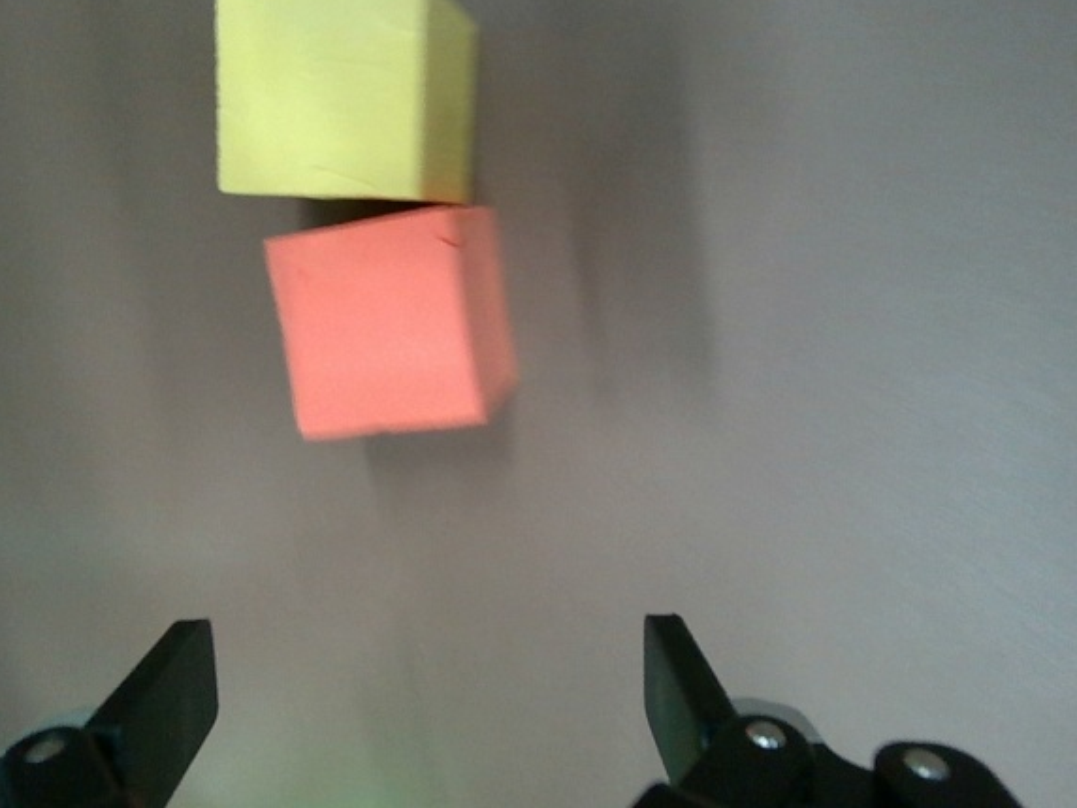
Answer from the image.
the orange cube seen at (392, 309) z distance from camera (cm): 21.3
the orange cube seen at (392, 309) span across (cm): 7.6
